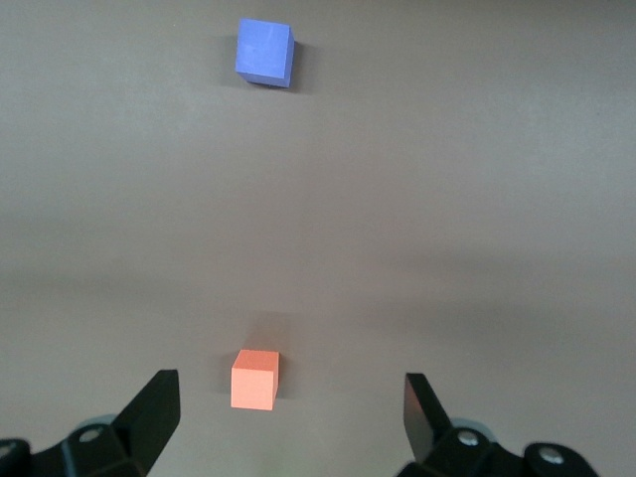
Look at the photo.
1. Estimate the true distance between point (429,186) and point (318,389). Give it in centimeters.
35.6 centimeters
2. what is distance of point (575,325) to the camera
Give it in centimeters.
57.8 centimeters
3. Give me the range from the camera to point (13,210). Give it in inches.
21.9 inches
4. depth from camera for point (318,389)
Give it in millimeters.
609 millimeters
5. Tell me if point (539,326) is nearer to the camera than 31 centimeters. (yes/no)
no
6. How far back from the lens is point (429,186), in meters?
0.539 meters
